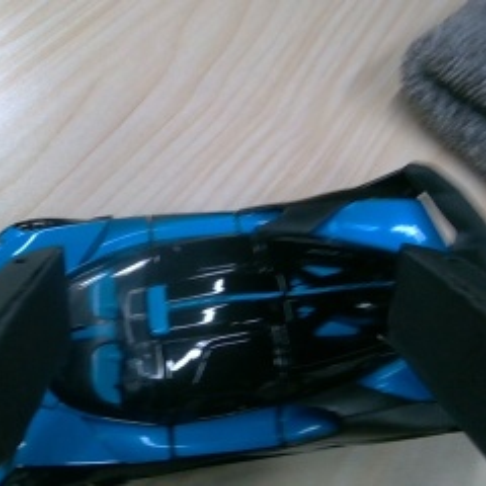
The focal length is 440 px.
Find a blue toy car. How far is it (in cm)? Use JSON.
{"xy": [229, 365], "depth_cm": 9.4}
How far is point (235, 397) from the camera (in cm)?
9.4
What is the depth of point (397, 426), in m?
0.093
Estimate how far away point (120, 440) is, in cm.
9.3
